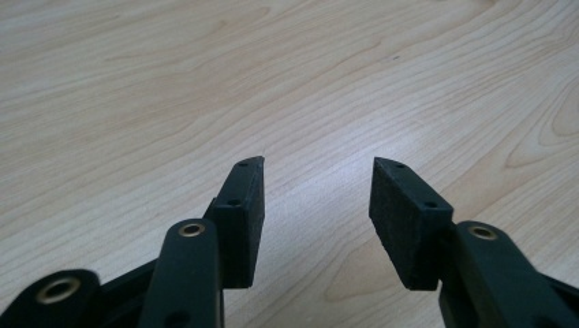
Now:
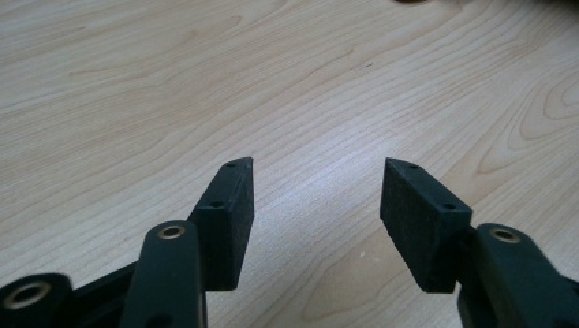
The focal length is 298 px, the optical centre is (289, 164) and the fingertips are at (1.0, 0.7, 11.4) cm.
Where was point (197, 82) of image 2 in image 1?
[226, 70]
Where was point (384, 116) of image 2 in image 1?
[410, 107]
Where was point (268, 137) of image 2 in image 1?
[294, 124]
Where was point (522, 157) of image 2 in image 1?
[554, 153]
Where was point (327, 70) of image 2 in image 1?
[353, 61]
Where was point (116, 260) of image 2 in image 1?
[148, 234]
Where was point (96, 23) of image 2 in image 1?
[131, 12]
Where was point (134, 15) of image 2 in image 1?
[167, 5]
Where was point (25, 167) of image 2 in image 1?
[65, 144]
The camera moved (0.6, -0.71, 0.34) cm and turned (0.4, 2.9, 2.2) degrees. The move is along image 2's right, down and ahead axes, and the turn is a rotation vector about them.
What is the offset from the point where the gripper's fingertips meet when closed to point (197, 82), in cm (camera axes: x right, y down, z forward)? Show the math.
In image 1: (226, 70)
Lens distortion: small
Corrected for the turn = (226, 70) rotated by (-0.4, -2.9, -2.2) degrees = (207, 74)
Parallax in x = 207 - 197 = 10 px
Pixels from centre = 207 - 289 = -82 px
Depth = (focal length · move right - pixels from centre · move ahead) / parallax = (298 · 0.6 - (-82) · 0.34) / 10 = (178.8 - (-27.88)) / 10 = 206.68 / 10 = 20.7 cm
Right of the camera = (x - centre x) · depth / focal length = (197 - 289) · 20.7 / 298 = -6.4 cm
Down from the camera = (y - centre y) · depth / focal length = (82 - 164) · 20.7 / 298 = -5.7 cm
Offset = (right, down, depth) - fingertips = (-6.4, -5.7, 20.7) - (1.0, 0.7, 11.4) = (-7.4, -6.4, 9.3) cm
Between the fingers? no
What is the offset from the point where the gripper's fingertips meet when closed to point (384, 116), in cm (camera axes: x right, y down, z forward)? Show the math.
In image 1: (410, 107)
Lens distortion: small
Corrected for the turn = (410, 107) rotated by (-0.4, -2.9, -2.2) degrees = (390, 106)
Parallax in y = 106 - 116 = -10 px
Pixels from centre = 106 - 164 = -58 px
Depth = (focal length · move down - pixels from centre · move ahead) / parallax = (298 · (-0.71) - (-58) · 0.34) / (-10) = (-211.58 - (-19.72)) / (-10) = -191.86 / (-10) = 19.2 cm
Right of the camera = (x - centre x) · depth / focal length = (384 - 289) · 19.2 / 298 = 6.1 cm
Down from the camera = (y - centre y) · depth / focal length = (116 - 164) · 19.2 / 298 = -3.1 cm
Offset = (right, down, depth) - fingertips = (6.1, -3.1, 19.2) - (1.0, 0.7, 11.4) = (5.1, -3.8, 7.8) cm
Between the fingers? no
